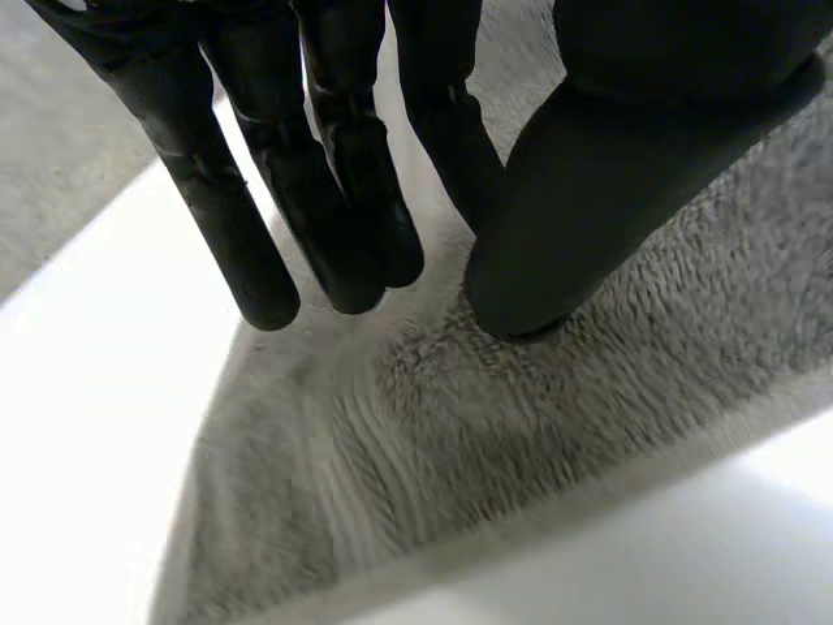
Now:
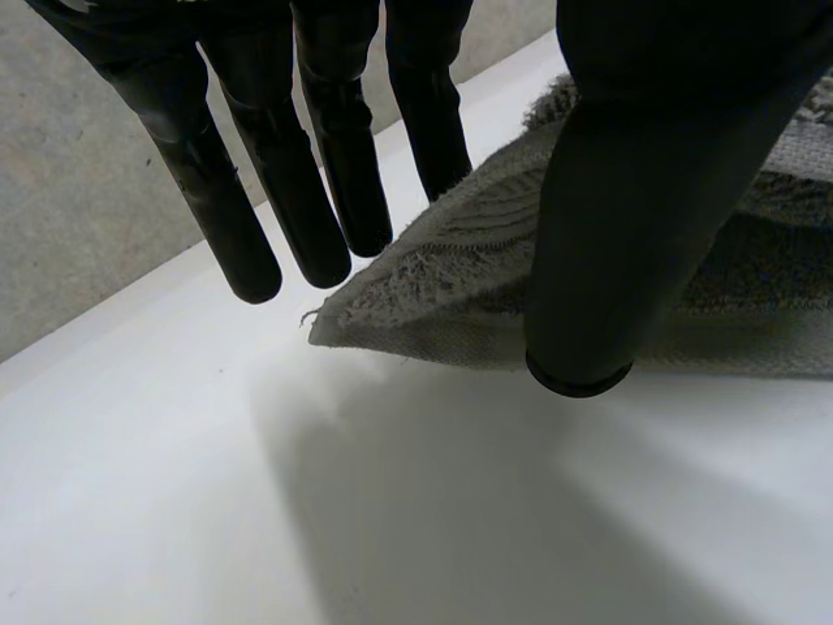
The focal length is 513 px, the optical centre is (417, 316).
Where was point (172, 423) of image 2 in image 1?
[87, 476]
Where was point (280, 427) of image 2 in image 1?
[208, 457]
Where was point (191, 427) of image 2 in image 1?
[111, 476]
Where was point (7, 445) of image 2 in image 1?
out of view
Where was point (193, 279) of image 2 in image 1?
[64, 298]
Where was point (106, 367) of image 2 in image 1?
out of view
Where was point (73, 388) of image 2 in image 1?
out of view
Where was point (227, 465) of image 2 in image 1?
[161, 511]
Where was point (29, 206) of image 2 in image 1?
out of view
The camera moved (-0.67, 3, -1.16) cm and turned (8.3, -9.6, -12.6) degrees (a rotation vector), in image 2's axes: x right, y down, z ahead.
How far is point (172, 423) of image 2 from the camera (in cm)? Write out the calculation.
Match in image 1: (87, 476)
Lens distortion: small
Without the rotation = (87, 476) rotated by (-8.3, 9.6, 12.6) degrees = (153, 477)
Parallax in y = 477 − 423 = 54 px
Pixels from centre = 477 − 316 = 161 px
Depth = (focal length × move down − pixels from centre × move ahead) ÷ parallax = (513 × 3 − 161 × (-1.16)) ÷ 54 = (1539 − (-186.76)) ÷ 54 = 1725.76 ÷ 54 = 32.0 cm
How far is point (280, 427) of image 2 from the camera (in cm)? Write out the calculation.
Match in image 1: (208, 457)
Lens distortion: small
Without the rotation = (208, 457) rotated by (-8.3, 9.6, 12.6) degrees = (263, 489)
Parallax in y = 489 − 427 = 62 px
Pixels from centre = 489 − 316 = 173 px
Depth = (focal length × move down − pixels from centre × move ahead) ÷ parallax = (513 × 3 − 173 × (-1.16)) ÷ 62 = (1539 − (-200.68)) ÷ 62 = 1739.68 ÷ 62 = 28.1 cm
